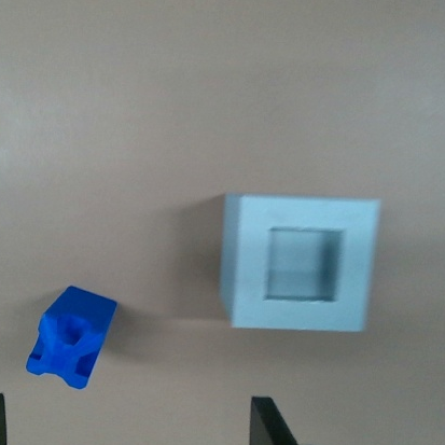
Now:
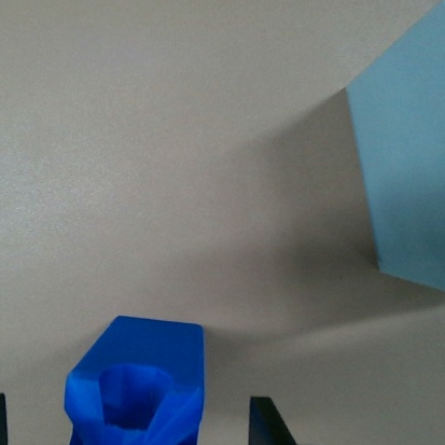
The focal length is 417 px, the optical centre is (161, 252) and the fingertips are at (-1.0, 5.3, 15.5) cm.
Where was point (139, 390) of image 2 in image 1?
[74, 328]
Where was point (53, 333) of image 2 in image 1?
[30, 286]
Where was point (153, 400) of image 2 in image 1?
[79, 334]
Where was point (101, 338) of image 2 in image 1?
[60, 298]
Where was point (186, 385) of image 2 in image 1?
[97, 330]
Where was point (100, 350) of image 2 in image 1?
[59, 305]
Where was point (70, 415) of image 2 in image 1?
[40, 332]
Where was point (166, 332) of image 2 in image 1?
[95, 301]
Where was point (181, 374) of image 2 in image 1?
[96, 325]
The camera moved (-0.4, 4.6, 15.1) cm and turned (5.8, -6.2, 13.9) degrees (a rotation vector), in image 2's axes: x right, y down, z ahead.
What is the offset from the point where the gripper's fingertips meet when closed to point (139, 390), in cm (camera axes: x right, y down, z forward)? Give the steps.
Match in image 1: (74, 328)
Lens distortion: small
Without the rotation = (74, 328) rotated by (-5.8, 6.2, -13.9) degrees = (144, 384)
Disparity in y = 384 - 390 = -6 px, too small to triangulate
Depth ≈ 14.3 cm
Right of the camera = (x - centre x) * depth / focal length = (139 - 161) * 14.3 / 417 = -0.8 cm
Down from the camera = (y - centre y) * depth / focal length = (390 - 252) * 14.3 / 417 = 4.7 cm
Offset = (right, down, depth) - fingertips = (-0.8, 4.7, 14.3) - (-1.0, 5.3, 15.5) = (0.2, -0.6, -1.2) cm
Between the fingers? yes
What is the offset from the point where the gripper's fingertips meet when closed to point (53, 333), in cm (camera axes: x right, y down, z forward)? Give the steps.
Match in image 1: (30, 286)
Lens distortion: small
Without the rotation = (30, 286) rotated by (-5.8, 6.2, -13.9) degrees = (93, 352)
Disparity in x = 93 - 53 = 40 px
Pixels from centre = 93 - 161 = -68 px
Depth = (focal length * move right - pixels from centre * move ahead) / disparity = (417 * (-0.4) - (-68) * 15.1) / 40 = (-166.8 - (-1026.8)) / 40 = 860 / 40 = 21.5 cm
Right of the camera = (x - centre x) * depth / focal length = (53 - 161) * 21.5 / 417 = -5.6 cm
Down from the camera = (y - centre y) * depth / focal length = (333 - 252) * 21.5 / 417 = 4.2 cm
Offset = (right, down, depth) - fingertips = (-5.6, 4.2, 21.5) - (-1.0, 5.3, 15.5) = (-4.6, -1.1, 6.0) cm
Between the fingers? no
